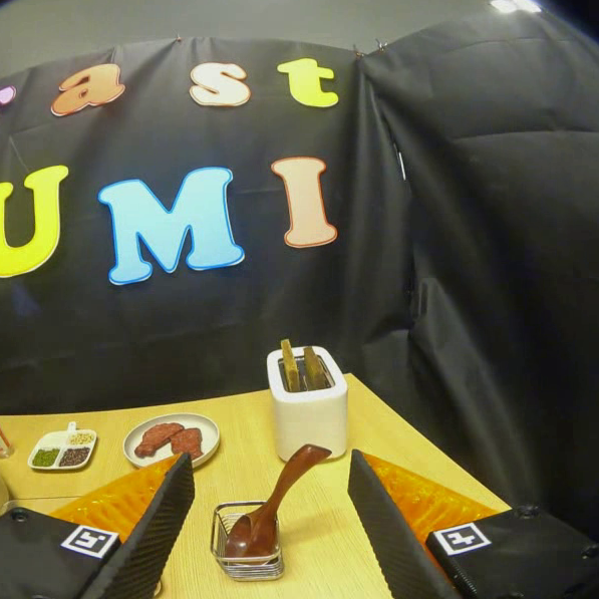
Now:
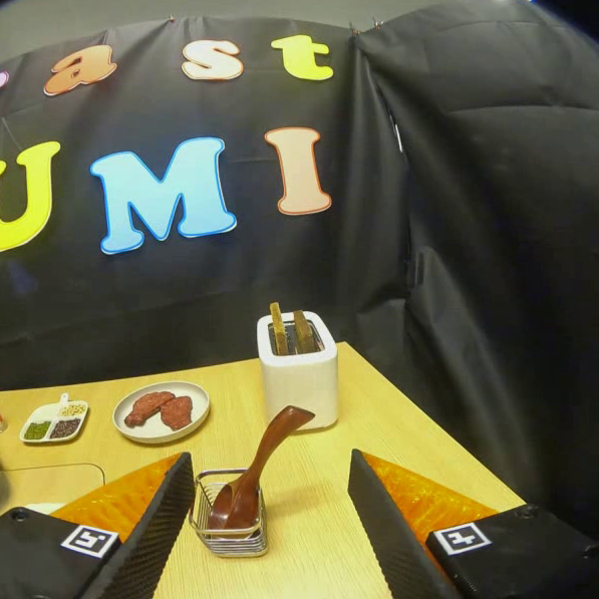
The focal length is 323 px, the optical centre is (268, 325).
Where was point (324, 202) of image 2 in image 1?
[330, 234]
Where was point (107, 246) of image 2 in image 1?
[115, 276]
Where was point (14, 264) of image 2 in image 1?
[21, 290]
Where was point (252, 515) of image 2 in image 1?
[271, 544]
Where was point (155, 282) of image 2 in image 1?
[162, 314]
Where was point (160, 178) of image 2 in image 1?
[168, 208]
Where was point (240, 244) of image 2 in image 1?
[247, 277]
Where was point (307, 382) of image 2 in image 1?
[317, 416]
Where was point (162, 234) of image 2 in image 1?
[170, 266]
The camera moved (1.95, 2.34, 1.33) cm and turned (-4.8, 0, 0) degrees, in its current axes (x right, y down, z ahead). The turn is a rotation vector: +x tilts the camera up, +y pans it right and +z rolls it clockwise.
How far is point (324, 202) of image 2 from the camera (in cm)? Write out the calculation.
Match in image 1: (330, 234)
Lens distortion: too large to triangulate
Depth by eye ≈ 89.7 cm
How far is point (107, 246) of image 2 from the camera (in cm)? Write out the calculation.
Match in image 1: (115, 276)
Lens distortion: too large to triangulate
Depth by eye ≈ 72.2 cm
